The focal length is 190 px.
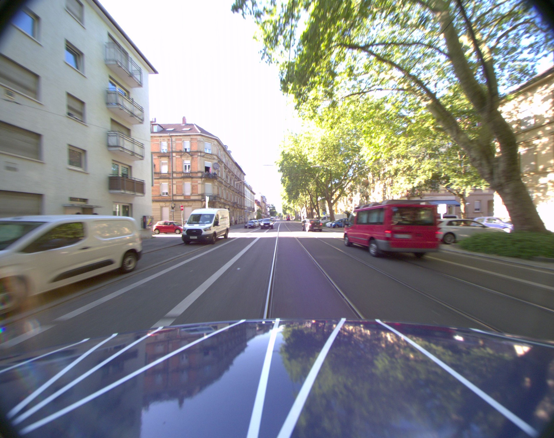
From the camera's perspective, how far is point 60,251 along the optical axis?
4197 mm

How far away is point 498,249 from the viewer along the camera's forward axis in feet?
25.8

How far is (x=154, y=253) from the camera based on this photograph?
10019mm

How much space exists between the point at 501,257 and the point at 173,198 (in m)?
35.0

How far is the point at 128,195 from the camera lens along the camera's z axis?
42.5 feet

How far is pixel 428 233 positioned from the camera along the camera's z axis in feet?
19.5

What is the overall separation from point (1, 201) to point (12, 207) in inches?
15.5

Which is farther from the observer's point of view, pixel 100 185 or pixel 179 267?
pixel 100 185

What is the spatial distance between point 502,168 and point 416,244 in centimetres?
624

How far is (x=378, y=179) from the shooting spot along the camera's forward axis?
42.1m

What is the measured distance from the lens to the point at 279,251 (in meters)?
9.95

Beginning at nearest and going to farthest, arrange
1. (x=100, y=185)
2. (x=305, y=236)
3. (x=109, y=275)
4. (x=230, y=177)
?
(x=109, y=275) → (x=100, y=185) → (x=305, y=236) → (x=230, y=177)

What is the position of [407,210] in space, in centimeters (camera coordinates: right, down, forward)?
(395, -31, 596)

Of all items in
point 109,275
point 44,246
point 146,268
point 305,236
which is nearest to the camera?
point 44,246

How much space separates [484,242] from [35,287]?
47.9 feet

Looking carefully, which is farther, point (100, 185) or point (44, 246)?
point (100, 185)

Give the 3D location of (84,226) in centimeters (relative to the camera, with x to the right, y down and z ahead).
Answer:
(-481, 13, 484)

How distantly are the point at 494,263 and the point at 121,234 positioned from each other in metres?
13.1

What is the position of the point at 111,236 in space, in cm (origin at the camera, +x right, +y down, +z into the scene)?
(-475, 44, 555)

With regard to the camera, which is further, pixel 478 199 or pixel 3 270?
pixel 478 199

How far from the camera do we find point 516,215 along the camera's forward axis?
804 cm

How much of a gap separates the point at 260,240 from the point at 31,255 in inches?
475

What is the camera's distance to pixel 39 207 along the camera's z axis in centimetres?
893
